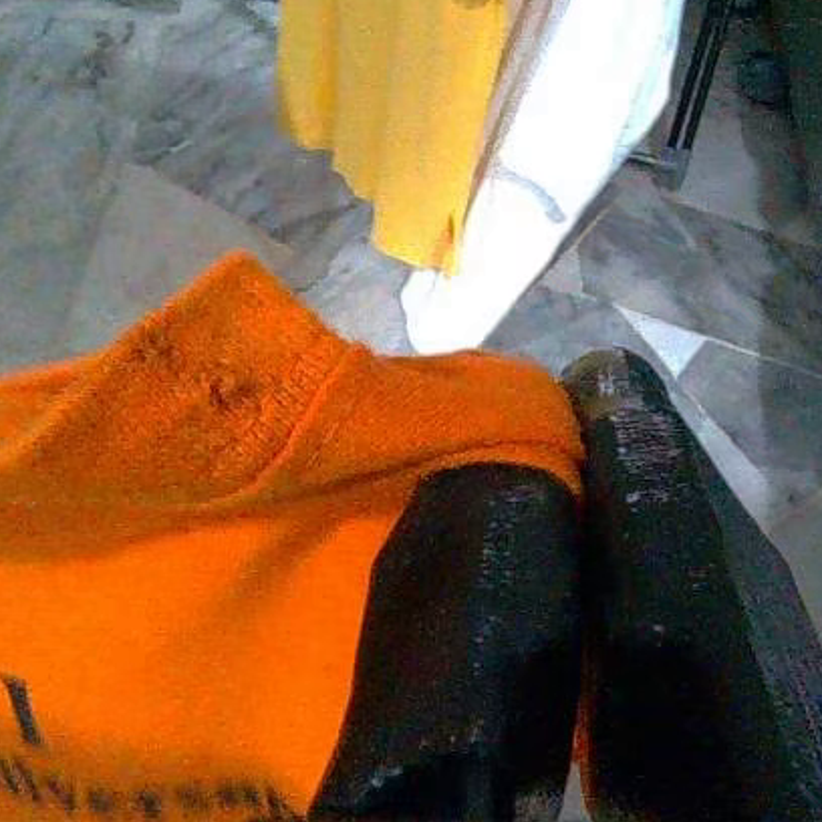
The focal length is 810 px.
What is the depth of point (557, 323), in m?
1.14
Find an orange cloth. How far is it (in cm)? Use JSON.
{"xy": [109, 553], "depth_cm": 10.0}
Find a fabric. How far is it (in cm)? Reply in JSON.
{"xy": [585, 85], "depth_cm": 75.6}
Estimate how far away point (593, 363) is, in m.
0.09
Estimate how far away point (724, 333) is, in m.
1.17
